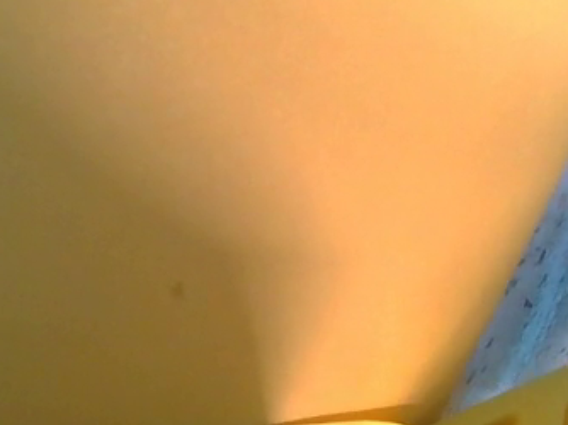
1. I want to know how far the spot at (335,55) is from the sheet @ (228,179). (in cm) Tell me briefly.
Straight line: 1.7 cm.
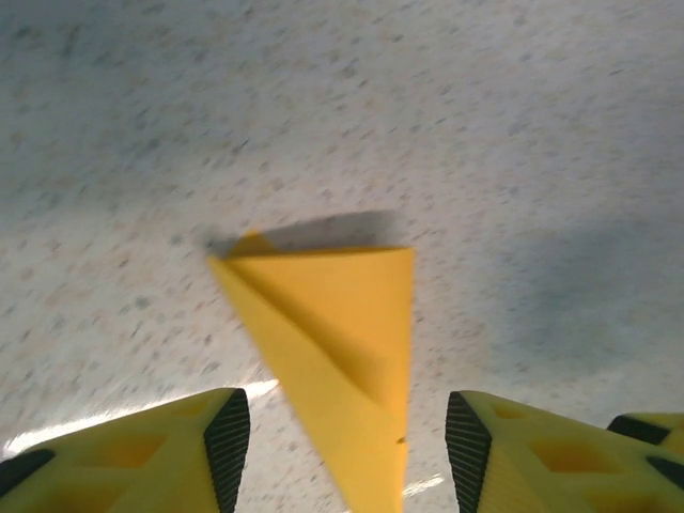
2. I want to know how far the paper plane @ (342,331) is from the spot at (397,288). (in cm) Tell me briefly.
Straight line: 3.1 cm.
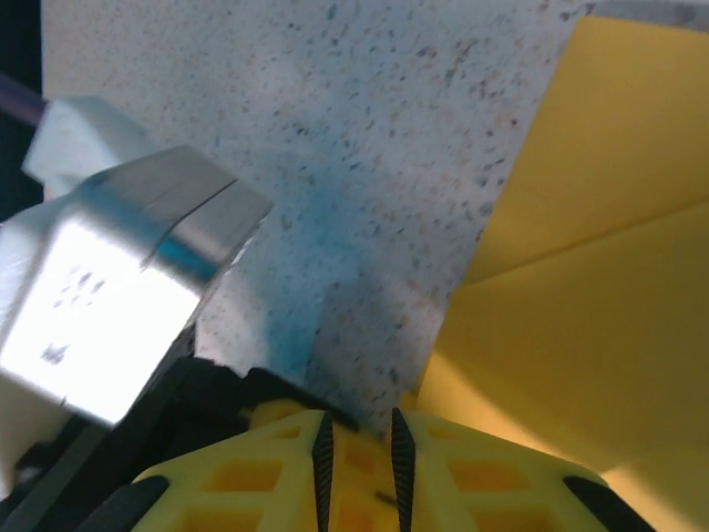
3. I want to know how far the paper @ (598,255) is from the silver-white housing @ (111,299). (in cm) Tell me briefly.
Straight line: 8.9 cm.
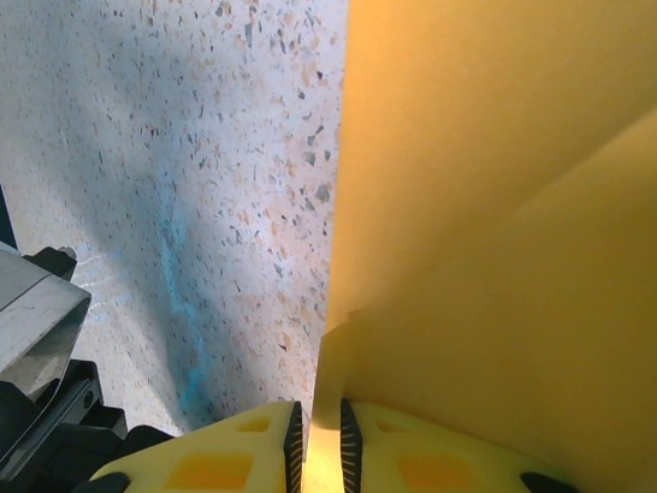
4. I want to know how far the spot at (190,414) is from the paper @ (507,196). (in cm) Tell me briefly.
Straight line: 16.5 cm.
